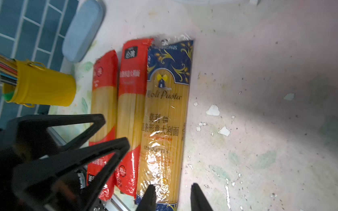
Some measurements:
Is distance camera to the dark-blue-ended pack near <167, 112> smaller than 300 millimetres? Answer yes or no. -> Yes
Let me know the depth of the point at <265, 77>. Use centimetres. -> 19.8 centimetres.
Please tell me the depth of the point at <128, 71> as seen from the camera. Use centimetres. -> Roughly 27.6 centimetres.
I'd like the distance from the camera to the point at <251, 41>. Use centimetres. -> The point at <251, 41> sits about 21.1 centimetres away.
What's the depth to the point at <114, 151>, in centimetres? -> Roughly 12.1 centimetres from the viewpoint.
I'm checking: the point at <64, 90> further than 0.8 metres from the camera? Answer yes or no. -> No
